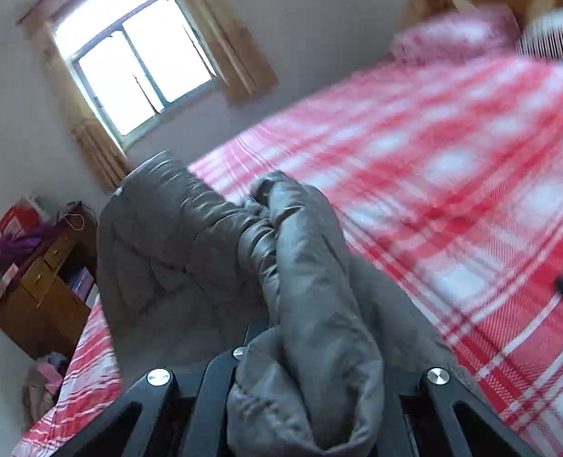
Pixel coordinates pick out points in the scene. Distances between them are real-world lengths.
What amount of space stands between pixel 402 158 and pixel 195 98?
6.306 feet

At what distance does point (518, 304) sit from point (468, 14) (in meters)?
1.41

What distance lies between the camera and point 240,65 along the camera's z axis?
1.76 meters

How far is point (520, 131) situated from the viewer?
329 millimetres

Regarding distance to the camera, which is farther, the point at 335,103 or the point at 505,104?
the point at 335,103

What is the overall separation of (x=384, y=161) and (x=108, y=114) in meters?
2.27

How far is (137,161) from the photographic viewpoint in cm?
200.3

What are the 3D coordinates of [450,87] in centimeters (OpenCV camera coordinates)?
(47.5, -40.1, 61.1)

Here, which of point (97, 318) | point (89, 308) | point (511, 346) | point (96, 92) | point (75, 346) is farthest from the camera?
point (96, 92)

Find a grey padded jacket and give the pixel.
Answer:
(201,245)

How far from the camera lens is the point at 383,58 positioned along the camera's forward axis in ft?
6.51

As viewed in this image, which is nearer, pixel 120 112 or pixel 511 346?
pixel 511 346

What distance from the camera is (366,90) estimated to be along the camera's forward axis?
949 millimetres

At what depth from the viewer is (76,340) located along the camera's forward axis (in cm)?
126.6

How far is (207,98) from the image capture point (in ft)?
6.34

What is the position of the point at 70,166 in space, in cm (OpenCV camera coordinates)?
(-180.1, -51.6, 183.6)

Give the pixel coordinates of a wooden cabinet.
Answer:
[42, 290]

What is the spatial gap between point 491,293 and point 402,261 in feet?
0.36

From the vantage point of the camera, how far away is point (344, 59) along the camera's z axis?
1.96m
